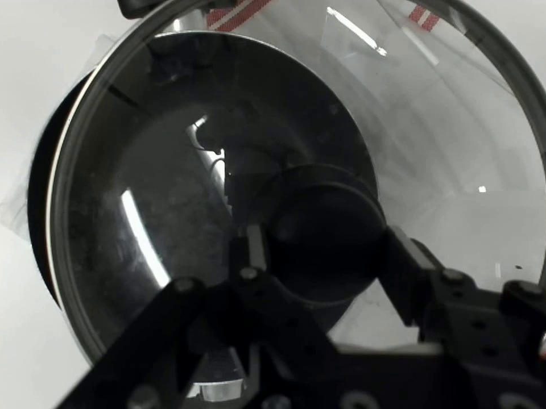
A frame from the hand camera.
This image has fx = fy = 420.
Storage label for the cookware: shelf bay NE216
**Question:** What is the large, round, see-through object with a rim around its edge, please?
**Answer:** A glass lid

**Question:** Depth reading at the point at (394,222), in centimeters? Roughly is fine. Digits only.
**Answer:** 41

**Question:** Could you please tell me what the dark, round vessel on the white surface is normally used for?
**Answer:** It is normally used for cooking food.

**Question:** Guess how far the point at (339,273) is from the lens. (in centimeters) Roughly is fine. Digits only.
**Answer:** 16

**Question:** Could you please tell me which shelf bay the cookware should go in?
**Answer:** The cookware should go in shelf bay NE216.

**Question:** How far from the camera would you say the point at (205,106) is, in centimeters? Roughly is fine. Digits only.
**Answer:** 21

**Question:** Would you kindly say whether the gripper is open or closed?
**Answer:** Closed around a black knob

**Question:** Say the depth of the lid at (443,147). (in centimeters) Roughly is fine. Digits only.
**Answer:** 41

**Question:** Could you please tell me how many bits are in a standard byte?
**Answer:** Eight bits

